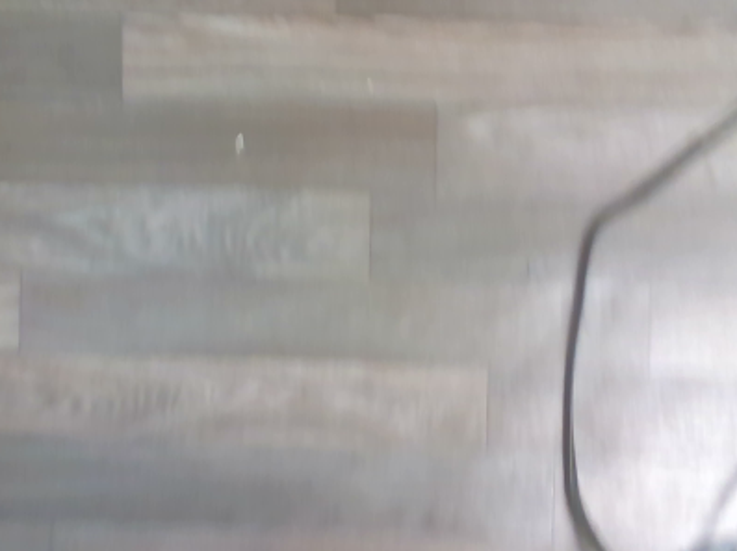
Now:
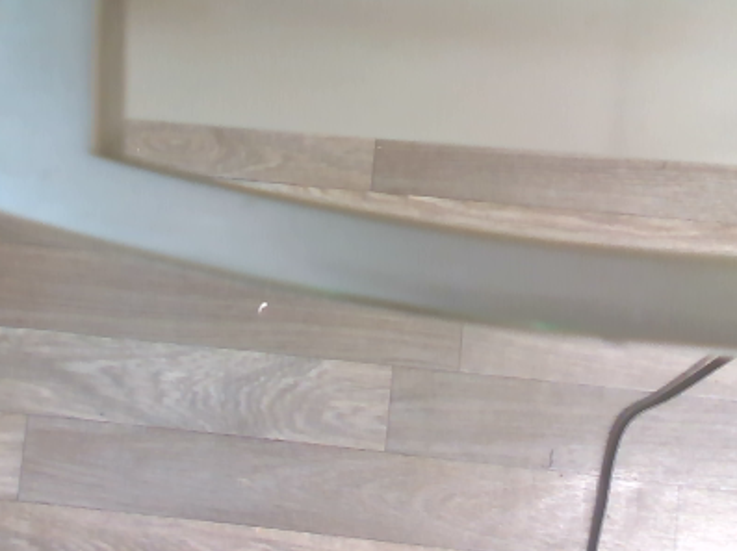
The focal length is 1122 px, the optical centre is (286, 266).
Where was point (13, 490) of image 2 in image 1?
[15, 343]
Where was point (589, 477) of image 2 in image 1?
[565, 284]
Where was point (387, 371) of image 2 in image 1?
[365, 197]
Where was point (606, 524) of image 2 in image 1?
[582, 327]
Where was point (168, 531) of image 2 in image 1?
[166, 369]
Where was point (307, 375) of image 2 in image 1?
[289, 211]
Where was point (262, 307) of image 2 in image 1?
[239, 144]
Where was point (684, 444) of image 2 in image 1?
[655, 246]
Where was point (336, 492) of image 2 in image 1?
[325, 320]
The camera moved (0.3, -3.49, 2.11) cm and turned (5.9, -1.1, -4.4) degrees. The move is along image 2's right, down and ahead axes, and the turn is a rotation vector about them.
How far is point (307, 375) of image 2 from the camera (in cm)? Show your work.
Match in image 1: (289, 211)
Lens distortion: small
Corrected for the turn = (289, 211) rotated by (-5.9, 1.1, 4.4) degrees = (310, 328)
Disparity in y = 328 − 375 = -47 px
Pixels from centre = 328 − 266 = 62 px
Depth = (focal length × move down − pixels from centre × move ahead) / disparity = (1122 × (-3.49) − 62 × 2.11) / (-47) = (-3915.78 − 130.82) / (-47) = -4046.6 / (-47) = 86.1 cm
